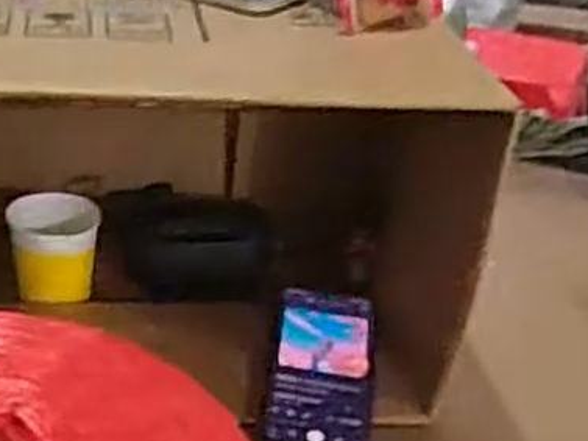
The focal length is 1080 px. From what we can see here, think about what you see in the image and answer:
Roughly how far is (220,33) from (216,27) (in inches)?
0.47

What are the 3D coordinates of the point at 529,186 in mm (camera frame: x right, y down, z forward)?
(259, -37, 1238)

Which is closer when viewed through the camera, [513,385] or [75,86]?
[75,86]

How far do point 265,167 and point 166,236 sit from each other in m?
0.193

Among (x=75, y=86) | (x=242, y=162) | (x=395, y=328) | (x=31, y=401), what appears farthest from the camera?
(x=242, y=162)

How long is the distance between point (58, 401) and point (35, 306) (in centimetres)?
29.3

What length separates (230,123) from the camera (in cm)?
97.2

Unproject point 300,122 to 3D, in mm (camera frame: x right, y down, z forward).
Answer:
(5, -87, 974)

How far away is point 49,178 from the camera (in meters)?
0.931

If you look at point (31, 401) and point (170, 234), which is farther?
point (170, 234)

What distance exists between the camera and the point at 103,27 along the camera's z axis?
0.738 meters

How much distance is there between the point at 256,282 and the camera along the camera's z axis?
84.1cm

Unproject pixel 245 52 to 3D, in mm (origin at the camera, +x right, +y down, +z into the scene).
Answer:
(-32, -110, 721)

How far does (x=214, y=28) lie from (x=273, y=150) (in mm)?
254

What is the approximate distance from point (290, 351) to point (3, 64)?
29.9 cm

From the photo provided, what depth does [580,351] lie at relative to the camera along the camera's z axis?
901 mm

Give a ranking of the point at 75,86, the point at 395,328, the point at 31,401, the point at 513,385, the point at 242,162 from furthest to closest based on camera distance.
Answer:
the point at 242,162 → the point at 513,385 → the point at 395,328 → the point at 75,86 → the point at 31,401

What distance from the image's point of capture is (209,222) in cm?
83.2

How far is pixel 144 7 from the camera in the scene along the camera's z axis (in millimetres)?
782

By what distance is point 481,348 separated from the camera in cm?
93.6

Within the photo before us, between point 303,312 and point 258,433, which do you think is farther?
point 303,312

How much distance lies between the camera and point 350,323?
83.8 cm

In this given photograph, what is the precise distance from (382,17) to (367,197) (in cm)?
18.0
